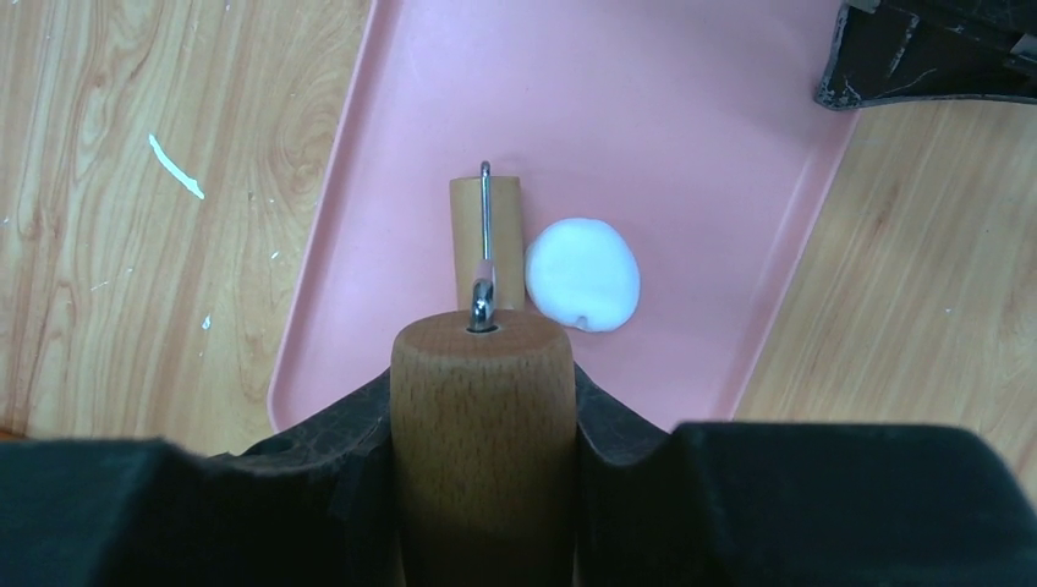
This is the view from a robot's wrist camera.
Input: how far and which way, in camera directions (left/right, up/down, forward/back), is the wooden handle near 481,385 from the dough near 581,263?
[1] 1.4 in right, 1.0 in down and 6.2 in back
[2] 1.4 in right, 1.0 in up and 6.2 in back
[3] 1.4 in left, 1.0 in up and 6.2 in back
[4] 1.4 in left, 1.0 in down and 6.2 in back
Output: [4] 1.4 in left, 1.0 in down and 6.2 in back
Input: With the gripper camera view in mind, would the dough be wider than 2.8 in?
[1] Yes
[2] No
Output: [2] No
